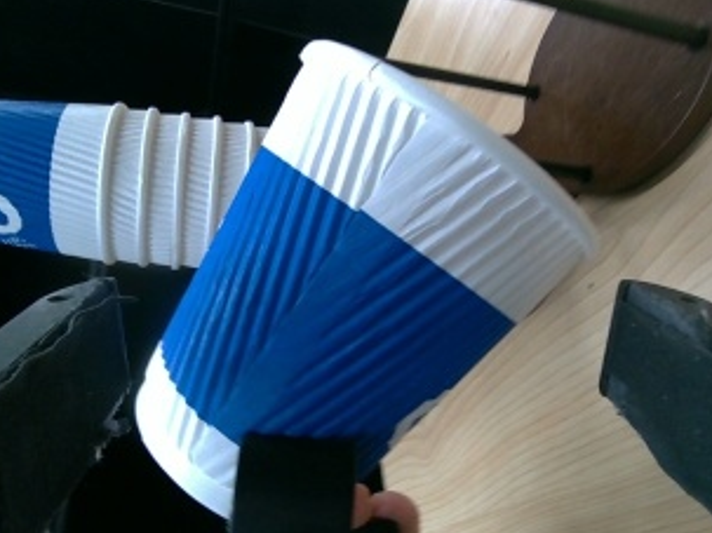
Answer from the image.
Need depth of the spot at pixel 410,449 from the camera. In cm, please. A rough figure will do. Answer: 41 centimeters
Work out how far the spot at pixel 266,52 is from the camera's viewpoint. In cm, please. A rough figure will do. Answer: 130 centimeters
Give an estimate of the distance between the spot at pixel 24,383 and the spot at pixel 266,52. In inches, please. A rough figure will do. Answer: 54 inches
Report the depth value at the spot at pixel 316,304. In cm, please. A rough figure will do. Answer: 8 centimeters
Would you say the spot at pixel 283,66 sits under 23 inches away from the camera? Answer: No
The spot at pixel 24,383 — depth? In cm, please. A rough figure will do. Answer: 7 centimeters
